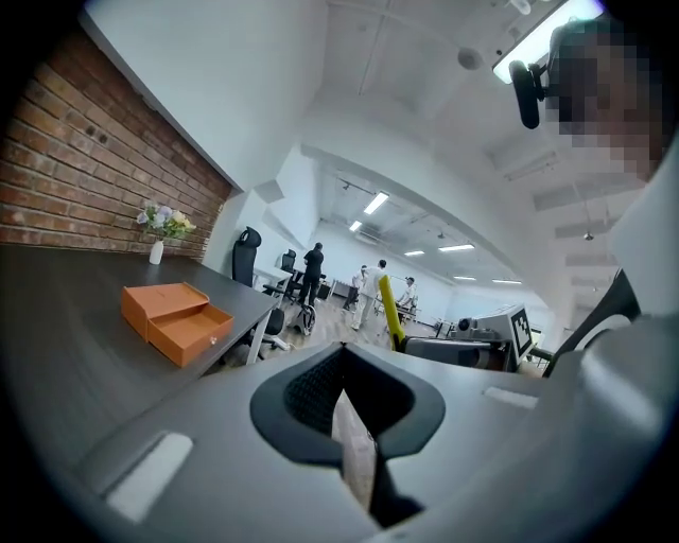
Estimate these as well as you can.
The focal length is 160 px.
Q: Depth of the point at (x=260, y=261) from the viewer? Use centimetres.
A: 261.9 cm
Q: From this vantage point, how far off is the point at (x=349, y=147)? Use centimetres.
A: 136.8 cm
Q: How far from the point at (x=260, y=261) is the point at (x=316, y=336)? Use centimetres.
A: 159.1 cm
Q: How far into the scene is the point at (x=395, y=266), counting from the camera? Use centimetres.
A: 475.9 cm
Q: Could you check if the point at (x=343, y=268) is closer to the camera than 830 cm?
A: Yes
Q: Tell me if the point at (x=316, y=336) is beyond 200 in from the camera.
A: No
